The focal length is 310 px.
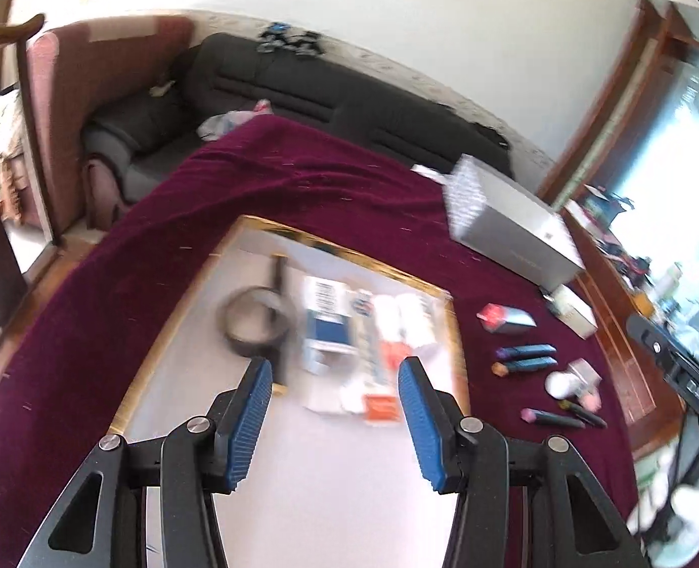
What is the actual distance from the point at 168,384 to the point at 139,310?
0.067 m

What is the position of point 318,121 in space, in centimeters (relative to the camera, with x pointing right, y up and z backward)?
(-13.4, 74.6, -128.0)

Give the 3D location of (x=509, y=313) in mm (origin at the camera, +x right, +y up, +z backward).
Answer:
(220, -40, -385)

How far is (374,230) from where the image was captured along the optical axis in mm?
432

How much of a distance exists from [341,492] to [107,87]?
1425mm

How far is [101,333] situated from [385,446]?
234mm

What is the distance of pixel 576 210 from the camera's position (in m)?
1.210

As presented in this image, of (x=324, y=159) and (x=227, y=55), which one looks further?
(x=227, y=55)

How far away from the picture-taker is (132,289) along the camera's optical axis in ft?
0.684

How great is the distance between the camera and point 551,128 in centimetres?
144.4

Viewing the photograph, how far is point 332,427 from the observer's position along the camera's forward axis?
0.214 meters

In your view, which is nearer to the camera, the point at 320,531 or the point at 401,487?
the point at 320,531

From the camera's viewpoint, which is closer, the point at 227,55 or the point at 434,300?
the point at 434,300

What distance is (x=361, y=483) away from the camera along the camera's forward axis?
19.1 centimetres

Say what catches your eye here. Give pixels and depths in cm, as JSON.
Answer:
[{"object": "black sofa", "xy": [280, 82], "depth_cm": 117.6}, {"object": "large silver box", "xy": [513, 228], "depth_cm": 47.3}, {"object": "small white box", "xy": [576, 310], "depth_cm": 50.4}, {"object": "maroon cloth", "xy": [129, 259], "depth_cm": 22.0}]

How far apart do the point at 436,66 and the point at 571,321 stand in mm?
1457

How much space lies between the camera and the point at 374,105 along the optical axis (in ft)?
4.193

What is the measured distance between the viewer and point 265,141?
1.626ft
